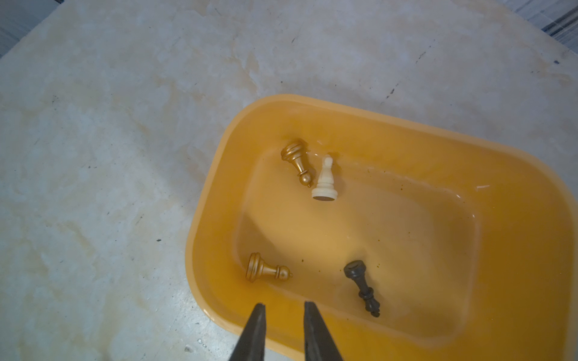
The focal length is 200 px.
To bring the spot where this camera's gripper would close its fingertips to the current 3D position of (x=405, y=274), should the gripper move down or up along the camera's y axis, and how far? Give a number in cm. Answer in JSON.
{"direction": "down", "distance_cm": 2.3}

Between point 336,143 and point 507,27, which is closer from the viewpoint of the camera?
point 336,143

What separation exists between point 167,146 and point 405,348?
11.87 inches

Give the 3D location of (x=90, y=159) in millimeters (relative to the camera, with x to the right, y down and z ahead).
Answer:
(-231, -32, 240)

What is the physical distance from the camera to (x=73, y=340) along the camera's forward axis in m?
0.21

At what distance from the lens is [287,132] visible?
192 mm

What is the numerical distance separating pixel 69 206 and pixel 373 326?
1.133ft

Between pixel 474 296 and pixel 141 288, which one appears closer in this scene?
pixel 474 296

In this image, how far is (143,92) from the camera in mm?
249

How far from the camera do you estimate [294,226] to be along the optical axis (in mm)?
202

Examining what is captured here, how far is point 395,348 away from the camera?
0.559ft

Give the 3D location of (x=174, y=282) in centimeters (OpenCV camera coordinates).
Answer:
(-11.4, 9.0, 20.8)

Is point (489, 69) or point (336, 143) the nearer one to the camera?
point (336, 143)

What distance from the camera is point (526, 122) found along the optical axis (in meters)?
0.20

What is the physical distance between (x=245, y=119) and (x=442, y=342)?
24.4 cm

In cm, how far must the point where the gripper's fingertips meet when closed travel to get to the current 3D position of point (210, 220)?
9.1

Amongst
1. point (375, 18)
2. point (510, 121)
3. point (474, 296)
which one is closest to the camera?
point (474, 296)

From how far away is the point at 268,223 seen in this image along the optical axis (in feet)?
0.67

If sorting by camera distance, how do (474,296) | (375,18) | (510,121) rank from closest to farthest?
1. (474,296)
2. (510,121)
3. (375,18)

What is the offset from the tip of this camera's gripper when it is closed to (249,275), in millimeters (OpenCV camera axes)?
(-33, 22, 86)

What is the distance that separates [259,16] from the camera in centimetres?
25.0

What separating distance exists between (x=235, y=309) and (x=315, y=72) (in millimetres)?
233

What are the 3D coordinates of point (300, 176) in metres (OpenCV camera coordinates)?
(0.015, -0.011, 0.202)

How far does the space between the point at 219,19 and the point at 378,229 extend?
298 mm

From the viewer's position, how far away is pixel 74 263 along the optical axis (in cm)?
22.1

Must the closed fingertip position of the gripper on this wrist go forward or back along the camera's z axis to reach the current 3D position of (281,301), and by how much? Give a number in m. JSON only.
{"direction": "forward", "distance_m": 0.084}

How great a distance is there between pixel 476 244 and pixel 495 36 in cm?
21.0
